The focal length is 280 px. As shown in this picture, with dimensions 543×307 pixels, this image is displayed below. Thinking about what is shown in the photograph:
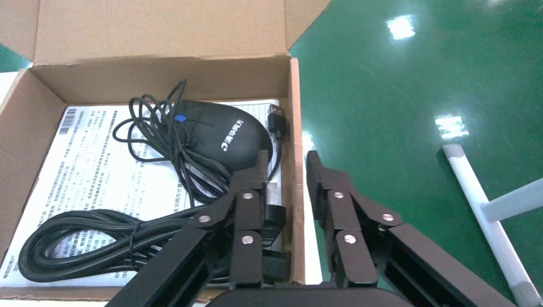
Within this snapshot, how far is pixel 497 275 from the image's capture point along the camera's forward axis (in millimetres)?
730

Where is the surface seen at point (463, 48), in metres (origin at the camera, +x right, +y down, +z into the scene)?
(0.718, -0.410, 1.044)

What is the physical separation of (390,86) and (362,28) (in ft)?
0.946

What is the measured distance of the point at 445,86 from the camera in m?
0.977

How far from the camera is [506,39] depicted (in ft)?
3.468

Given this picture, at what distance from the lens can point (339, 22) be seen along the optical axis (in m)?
1.111

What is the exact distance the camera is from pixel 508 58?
1021mm

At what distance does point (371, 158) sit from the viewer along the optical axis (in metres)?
0.874

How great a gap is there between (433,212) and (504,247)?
0.607 ft

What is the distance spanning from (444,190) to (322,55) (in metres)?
0.621

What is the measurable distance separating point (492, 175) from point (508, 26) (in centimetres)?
66.7

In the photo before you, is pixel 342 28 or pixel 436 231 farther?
pixel 342 28

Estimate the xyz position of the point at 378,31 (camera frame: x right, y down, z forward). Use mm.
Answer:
(413, -493, 1087)

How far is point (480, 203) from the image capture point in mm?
787

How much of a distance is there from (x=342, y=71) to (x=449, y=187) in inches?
20.53

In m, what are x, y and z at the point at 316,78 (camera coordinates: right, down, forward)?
(0.156, -0.282, 1.002)

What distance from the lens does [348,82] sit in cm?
99.3

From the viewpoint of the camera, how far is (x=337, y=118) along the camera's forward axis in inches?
36.75

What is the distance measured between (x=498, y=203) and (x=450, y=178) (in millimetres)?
138

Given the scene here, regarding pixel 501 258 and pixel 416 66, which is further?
pixel 416 66

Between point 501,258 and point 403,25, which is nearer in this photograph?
point 501,258
